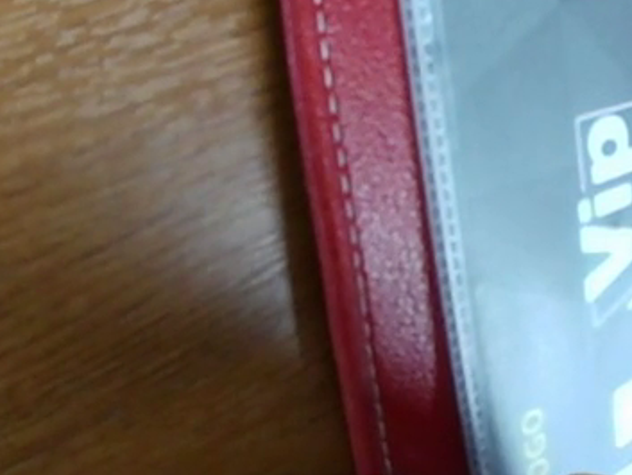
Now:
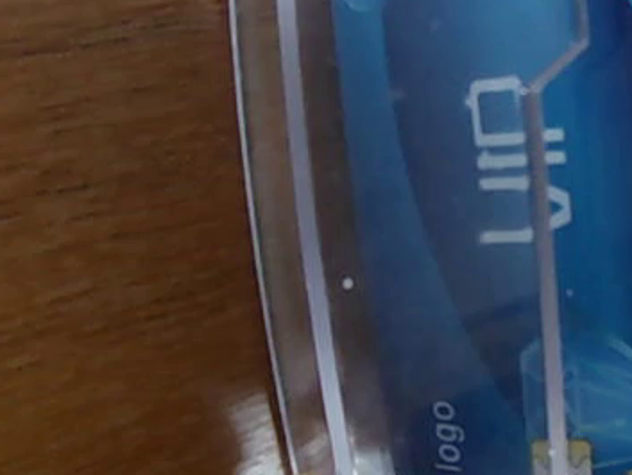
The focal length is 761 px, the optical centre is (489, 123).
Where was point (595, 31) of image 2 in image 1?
moved
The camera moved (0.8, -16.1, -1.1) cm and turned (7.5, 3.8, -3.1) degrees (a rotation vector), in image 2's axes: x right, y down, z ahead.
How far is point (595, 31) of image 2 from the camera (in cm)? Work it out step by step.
In image 1: it moved, so can't triangulate
Depth by eye ≈ 7.6 cm
